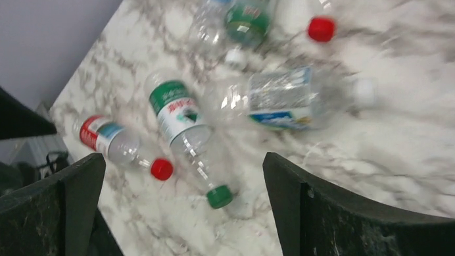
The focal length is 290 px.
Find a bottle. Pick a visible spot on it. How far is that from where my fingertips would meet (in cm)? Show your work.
Where the fingertips would meet: at (182, 157), depth ~ 14.9 cm
Bottle: at (130, 151), depth ~ 45.8 cm
Forward = object depth - fingertip depth = 45.8 - 14.9 = 30.9 cm
Right of the fingertips ~ -9.7 cm
Down from the fingertips ~ 2.9 cm
Straight-line distance = sqrt(forward**2 + right**2 + down**2) = sqrt(30.9**2 + (-9.7)**2 + 2.9**2) = 32.5 cm
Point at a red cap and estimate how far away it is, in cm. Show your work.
Position in the image: (161, 166)
Edge pixels: (152, 164), (171, 174)
Size in pixels = sqrt((171 - 152)**2 + (174 - 164)**2) = 21 px
Actual size ~ 3.2 cm
Depth = focal length * actual size / size in pixels = 290 * 3.2 / 21 = 44.2 cm
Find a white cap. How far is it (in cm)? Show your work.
Position in the image: (364, 84)
Edge pixels: (365, 78), (365, 108)
Size in pixels = 108 - 78 = 30 px
Actual size ~ 3.0 cm
Depth = focal length * actual size / size in pixels = 290 * 3.0 / 30 = 29.0 cm
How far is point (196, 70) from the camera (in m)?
0.475
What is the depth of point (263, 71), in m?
0.408
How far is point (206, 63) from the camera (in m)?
0.468
